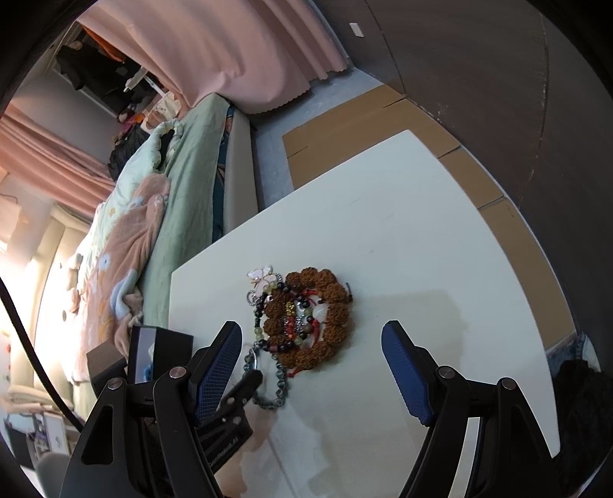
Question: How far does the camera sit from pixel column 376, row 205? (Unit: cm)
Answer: 21.9 cm.

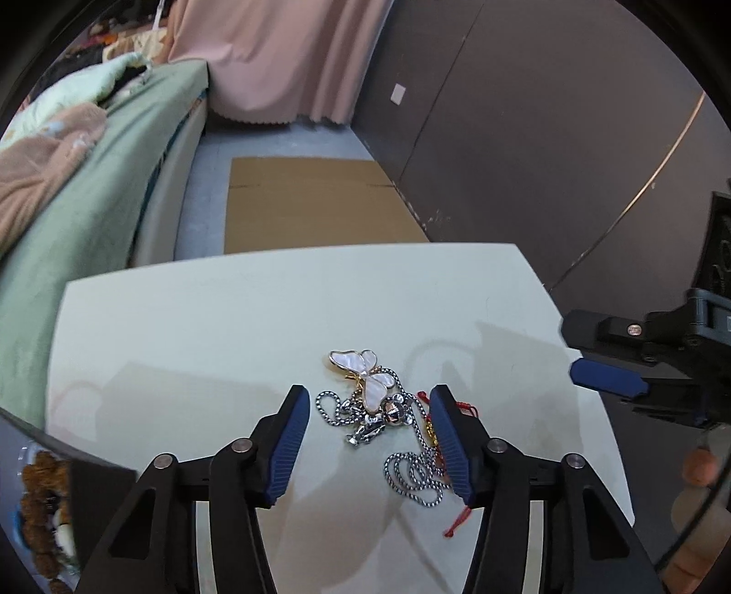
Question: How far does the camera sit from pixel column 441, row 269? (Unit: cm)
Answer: 22.6 cm.

